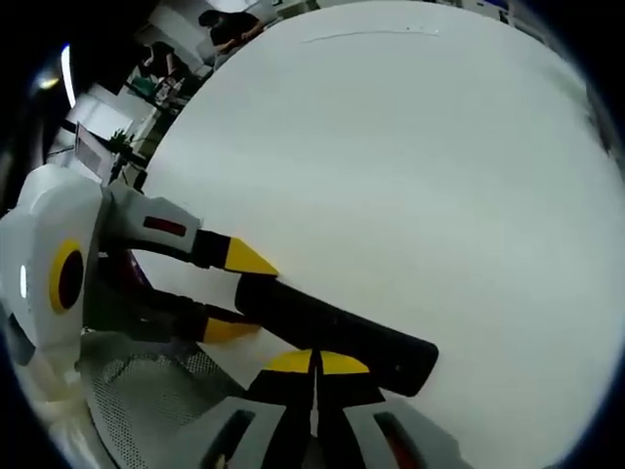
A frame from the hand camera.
(1) Depth reading at pixel column 429, row 249?
Solution: 11.9 cm
(2) Is pixel column 461, row 272 nearer to the camera than pixel column 307, row 208, or the other way round?
Solution: pixel column 461, row 272
(3) How much distance separates the camera from pixel column 445, row 308?
Solution: 10.7 cm
